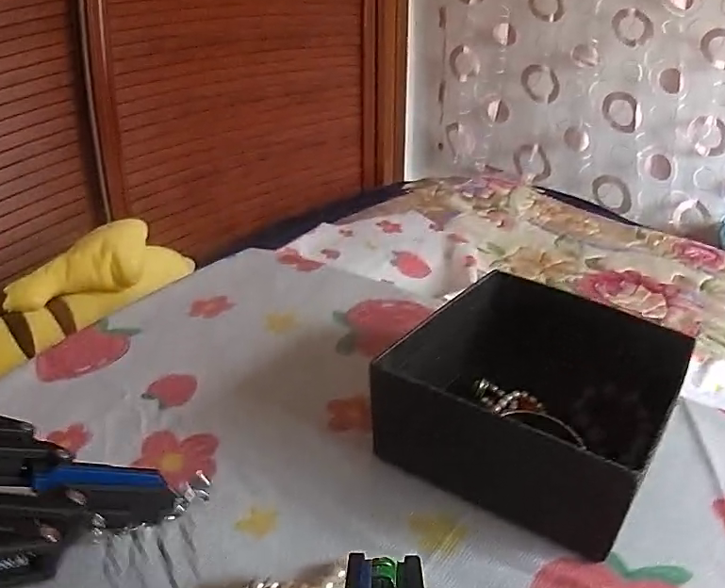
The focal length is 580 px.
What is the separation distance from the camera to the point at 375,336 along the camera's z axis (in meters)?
0.39

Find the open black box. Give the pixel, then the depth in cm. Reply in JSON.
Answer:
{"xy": [529, 456], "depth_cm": 21.9}

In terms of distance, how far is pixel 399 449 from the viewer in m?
0.27

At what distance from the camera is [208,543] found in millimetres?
235

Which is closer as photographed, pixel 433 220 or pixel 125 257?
pixel 125 257

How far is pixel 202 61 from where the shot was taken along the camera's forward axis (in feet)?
3.22

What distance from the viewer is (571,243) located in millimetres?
1266

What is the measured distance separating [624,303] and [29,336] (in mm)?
976

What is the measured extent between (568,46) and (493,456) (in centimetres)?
205.2

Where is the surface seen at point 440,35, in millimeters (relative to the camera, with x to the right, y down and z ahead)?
(296, -1064, 2177)

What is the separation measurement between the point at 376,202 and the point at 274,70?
1.254ft

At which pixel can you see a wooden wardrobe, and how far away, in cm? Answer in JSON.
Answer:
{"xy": [10, 79], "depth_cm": 73.6}

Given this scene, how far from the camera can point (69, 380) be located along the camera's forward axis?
1.170 ft

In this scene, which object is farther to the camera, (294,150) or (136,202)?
(294,150)

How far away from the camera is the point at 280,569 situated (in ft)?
0.73

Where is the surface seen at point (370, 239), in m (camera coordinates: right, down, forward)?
(0.014, -0.104, 1.107)

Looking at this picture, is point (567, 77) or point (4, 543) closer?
point (4, 543)

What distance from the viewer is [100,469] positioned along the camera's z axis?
0.22 metres

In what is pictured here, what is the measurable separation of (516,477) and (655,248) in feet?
3.96
